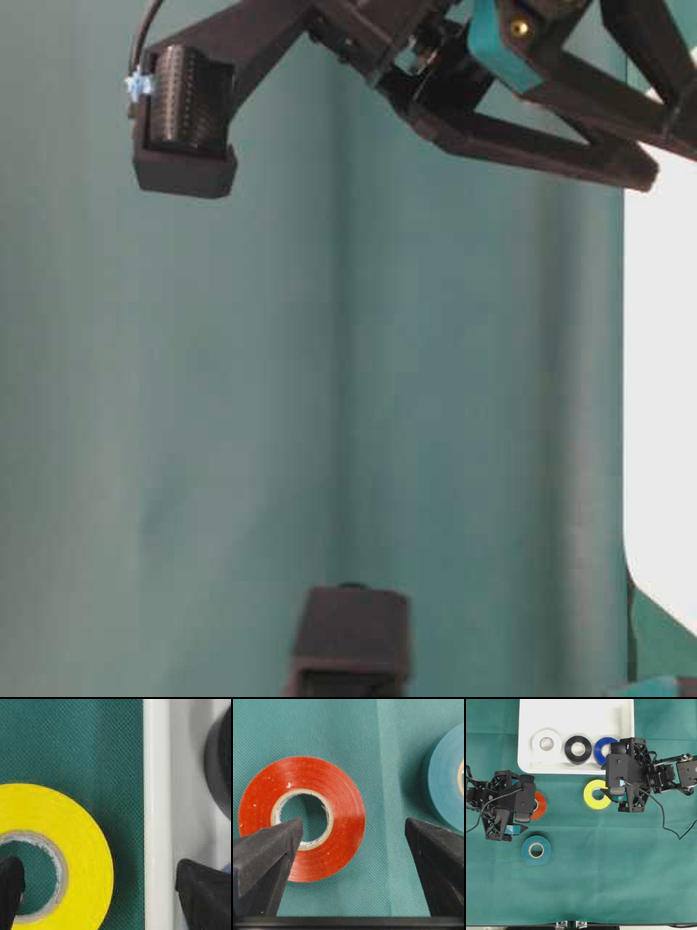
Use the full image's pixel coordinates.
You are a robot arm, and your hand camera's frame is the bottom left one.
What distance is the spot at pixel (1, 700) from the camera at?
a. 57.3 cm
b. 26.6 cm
b.
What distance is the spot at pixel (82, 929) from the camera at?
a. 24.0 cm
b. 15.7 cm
a.
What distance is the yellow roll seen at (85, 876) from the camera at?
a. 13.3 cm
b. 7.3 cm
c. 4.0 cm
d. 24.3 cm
d.
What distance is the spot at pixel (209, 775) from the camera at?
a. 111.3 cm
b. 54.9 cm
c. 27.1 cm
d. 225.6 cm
c.
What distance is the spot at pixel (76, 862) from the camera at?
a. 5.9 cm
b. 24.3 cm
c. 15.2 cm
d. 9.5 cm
b.
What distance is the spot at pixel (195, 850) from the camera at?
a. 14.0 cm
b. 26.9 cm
b.
